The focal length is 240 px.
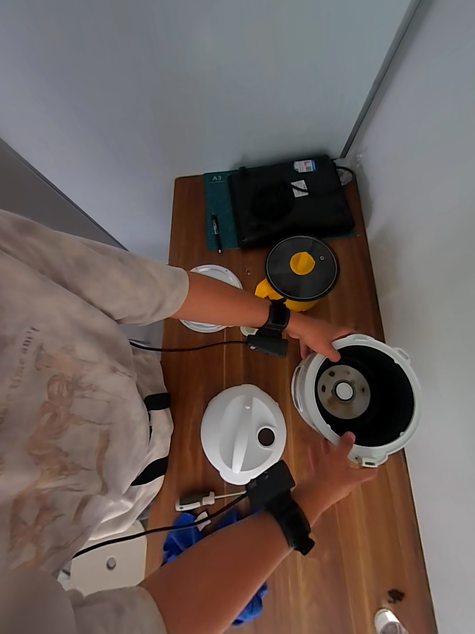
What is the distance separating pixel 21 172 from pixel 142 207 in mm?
417

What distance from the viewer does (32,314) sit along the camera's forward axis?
21.5cm

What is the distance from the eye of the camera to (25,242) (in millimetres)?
215

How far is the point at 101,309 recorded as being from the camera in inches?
10.70

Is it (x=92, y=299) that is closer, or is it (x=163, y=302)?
(x=92, y=299)

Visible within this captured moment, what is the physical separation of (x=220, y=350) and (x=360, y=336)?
33.2 centimetres

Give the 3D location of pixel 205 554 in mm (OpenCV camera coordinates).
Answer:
(-42, 304, 305)

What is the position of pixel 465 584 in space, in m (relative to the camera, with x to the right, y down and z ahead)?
(0.425, 0.497, 0.445)

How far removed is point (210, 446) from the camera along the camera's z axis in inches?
22.36

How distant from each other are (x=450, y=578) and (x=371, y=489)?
0.558 feet

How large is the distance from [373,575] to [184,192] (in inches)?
44.29

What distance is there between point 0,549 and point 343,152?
1.059 m

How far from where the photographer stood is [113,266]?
0.892ft

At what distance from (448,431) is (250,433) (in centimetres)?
47.0

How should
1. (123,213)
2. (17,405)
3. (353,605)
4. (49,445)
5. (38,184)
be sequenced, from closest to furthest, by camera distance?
(17,405)
(49,445)
(353,605)
(38,184)
(123,213)

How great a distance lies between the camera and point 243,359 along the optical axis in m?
0.630

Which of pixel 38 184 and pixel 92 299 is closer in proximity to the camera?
pixel 92 299

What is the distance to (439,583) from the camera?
46.6 centimetres

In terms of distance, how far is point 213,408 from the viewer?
0.592 meters

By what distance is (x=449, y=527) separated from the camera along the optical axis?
0.496m

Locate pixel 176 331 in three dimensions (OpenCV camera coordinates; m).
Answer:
(-0.177, 0.042, 0.687)

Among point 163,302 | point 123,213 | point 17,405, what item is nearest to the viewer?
point 17,405

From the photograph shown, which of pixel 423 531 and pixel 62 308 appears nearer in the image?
pixel 62 308
